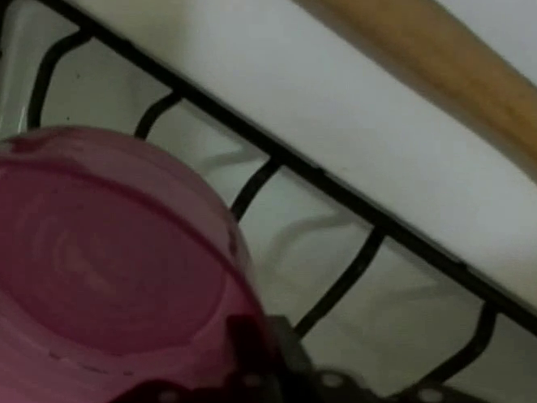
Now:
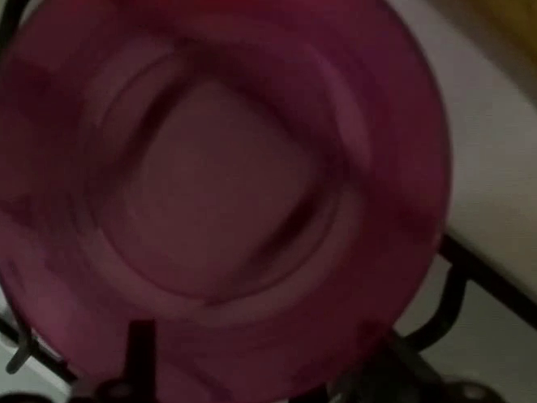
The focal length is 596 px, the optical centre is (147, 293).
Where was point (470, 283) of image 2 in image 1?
[500, 315]
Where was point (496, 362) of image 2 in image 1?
[528, 383]
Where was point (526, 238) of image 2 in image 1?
[534, 277]
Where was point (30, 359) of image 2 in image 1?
out of view
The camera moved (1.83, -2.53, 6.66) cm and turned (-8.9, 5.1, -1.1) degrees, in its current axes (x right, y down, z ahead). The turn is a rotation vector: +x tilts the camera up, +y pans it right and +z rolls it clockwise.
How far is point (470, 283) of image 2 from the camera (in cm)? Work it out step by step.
In image 1: (500, 315)
Lens distortion: small
Without the rotation = (500, 315) rotated by (8.9, -5.1, 1.1) degrees = (434, 229)
Parallax in y = 229 - 283 = -54 px
Pixels from centre = 229 - 293 = -64 px
Depth = (focal length * move down - pixels from centre * move ahead) / parallax = (596 * (-2.53) - (-64) * 6.66) / (-54) = (-1507.88 - (-426.24)) / (-54) = -1081.64 / (-54) = 20.0 cm
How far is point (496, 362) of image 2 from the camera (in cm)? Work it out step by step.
In image 1: (528, 383)
Lens distortion: small
Without the rotation = (528, 383) rotated by (8.9, -5.1, 1.1) degrees = (452, 294)
Parallax in y = 294 - 362 = -68 px
Pixels from centre = 294 - 293 = 1 px
Depth = (focal length * move down - pixels from centre * move ahead) / parallax = (596 * (-2.53) - 1 * 6.66) / (-68) = (-1507.88 - 6.66) / (-68) = -1514.54 / (-68) = 22.3 cm
